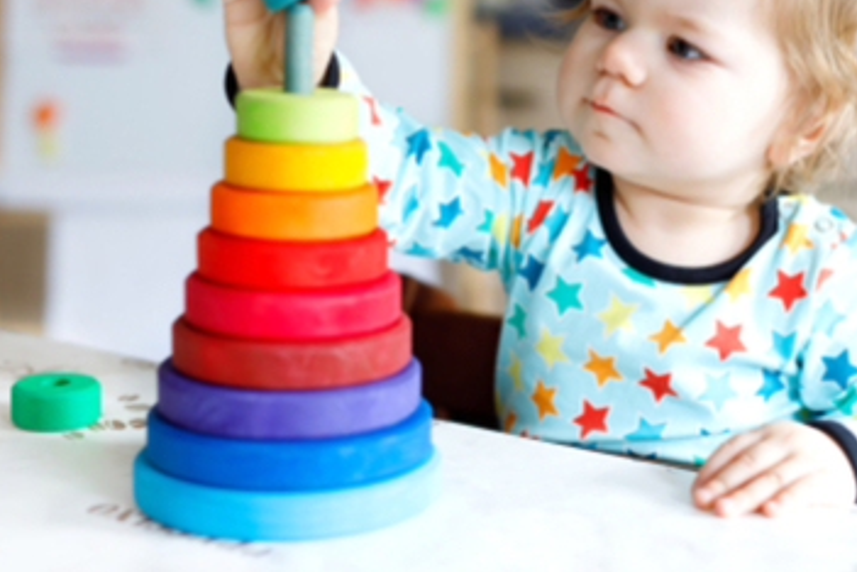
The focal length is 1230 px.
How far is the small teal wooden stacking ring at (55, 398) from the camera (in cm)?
59.2
